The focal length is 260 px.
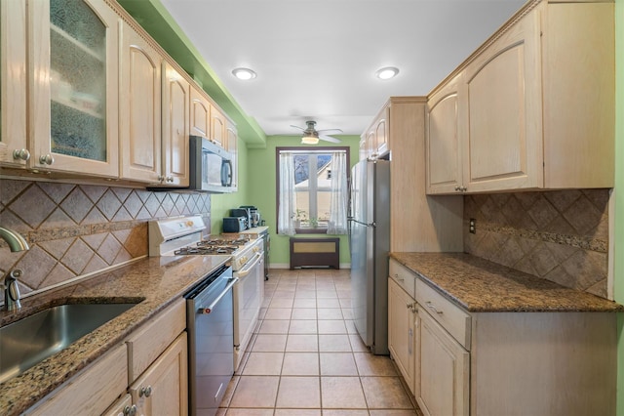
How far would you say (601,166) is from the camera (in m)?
1.09

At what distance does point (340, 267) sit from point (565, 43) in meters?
4.38

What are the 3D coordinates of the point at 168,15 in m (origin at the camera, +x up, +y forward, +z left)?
(1.20, 1.62, 0.89)

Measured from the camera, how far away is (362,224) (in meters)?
2.40

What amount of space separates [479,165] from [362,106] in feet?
7.28

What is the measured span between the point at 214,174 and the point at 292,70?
1.20m

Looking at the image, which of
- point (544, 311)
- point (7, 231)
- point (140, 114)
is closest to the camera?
point (7, 231)

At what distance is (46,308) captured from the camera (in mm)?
1055

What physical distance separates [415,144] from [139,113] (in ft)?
6.25

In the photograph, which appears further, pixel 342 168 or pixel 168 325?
pixel 342 168

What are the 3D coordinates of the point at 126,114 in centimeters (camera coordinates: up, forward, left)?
(46, 130, 92)

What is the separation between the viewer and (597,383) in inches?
42.2

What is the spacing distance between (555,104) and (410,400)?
1857 millimetres

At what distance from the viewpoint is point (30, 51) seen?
2.79 feet

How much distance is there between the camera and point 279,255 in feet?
16.6

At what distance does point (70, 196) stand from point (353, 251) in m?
2.29

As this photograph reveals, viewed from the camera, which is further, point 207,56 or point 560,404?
point 207,56

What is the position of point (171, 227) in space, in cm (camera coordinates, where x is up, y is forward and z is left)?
(-15, 209, 113)

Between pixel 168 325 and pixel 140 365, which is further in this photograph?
pixel 168 325

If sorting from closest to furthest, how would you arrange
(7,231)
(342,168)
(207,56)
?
(7,231) < (207,56) < (342,168)

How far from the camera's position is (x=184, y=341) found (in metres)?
1.25

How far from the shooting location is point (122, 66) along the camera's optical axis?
1.26 meters

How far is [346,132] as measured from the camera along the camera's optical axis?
15.7 feet
